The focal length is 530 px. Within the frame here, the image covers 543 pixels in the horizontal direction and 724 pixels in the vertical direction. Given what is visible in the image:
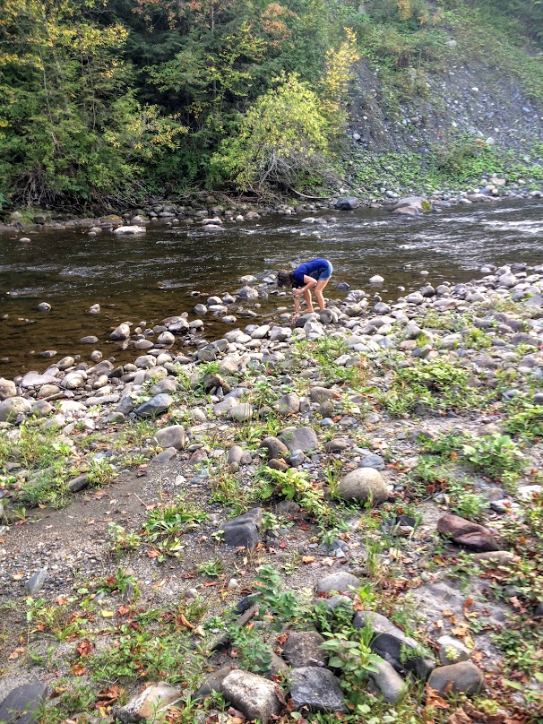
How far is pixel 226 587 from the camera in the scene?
9.89 feet

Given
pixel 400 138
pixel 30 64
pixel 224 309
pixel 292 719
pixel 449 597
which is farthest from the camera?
pixel 400 138

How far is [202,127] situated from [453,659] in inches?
793

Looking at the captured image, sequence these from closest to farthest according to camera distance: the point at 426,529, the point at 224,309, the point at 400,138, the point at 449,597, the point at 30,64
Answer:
the point at 449,597 → the point at 426,529 → the point at 224,309 → the point at 30,64 → the point at 400,138

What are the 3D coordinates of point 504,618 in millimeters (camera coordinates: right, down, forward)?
(1138, 1257, 2574)

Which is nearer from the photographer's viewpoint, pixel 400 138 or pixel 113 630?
pixel 113 630

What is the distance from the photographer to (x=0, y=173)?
53.9 ft

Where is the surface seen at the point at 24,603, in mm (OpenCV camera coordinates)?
(-1420, 1389, 3025)

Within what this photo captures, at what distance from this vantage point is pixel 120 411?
5.52 metres

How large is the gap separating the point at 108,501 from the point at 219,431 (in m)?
1.20

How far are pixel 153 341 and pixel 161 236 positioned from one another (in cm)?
792

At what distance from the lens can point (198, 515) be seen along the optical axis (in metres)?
3.59

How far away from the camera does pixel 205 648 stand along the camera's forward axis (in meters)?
2.59

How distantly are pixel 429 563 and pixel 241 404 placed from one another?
8.40 ft

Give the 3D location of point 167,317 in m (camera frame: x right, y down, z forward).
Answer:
(-1.79, -0.76, 9.01)

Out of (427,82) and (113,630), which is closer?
(113,630)

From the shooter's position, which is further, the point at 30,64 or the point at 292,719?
the point at 30,64

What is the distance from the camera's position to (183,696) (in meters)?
2.33

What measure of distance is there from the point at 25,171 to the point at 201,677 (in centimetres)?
1807

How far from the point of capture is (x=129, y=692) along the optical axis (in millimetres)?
2420

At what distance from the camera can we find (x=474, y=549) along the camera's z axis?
3.00m

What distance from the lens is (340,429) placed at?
4.53 m

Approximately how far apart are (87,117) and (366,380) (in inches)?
652
